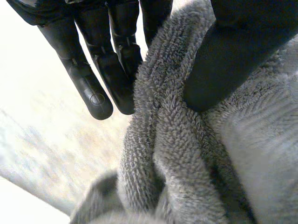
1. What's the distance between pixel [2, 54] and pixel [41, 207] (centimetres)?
38 centimetres
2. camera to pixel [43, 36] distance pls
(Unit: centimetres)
46 centimetres
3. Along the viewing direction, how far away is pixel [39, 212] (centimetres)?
39 centimetres
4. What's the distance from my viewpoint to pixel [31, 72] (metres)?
0.45 metres
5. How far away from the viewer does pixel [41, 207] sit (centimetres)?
40 centimetres
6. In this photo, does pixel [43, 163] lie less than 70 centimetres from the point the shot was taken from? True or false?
true
